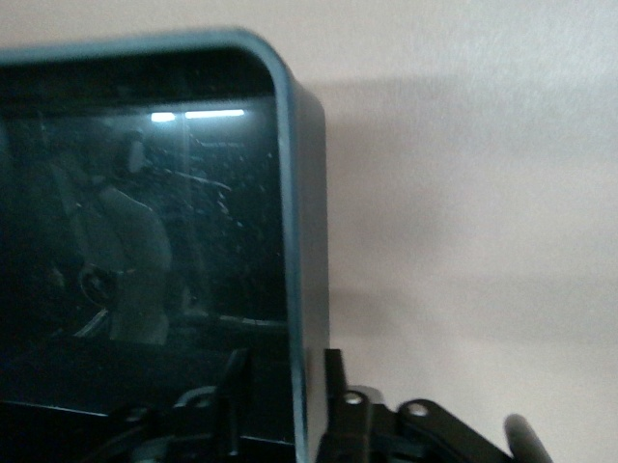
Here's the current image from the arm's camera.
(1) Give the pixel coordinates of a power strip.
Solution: This image doesn't seem to have a power strip in it.
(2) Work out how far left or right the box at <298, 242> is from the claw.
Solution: right 7mm
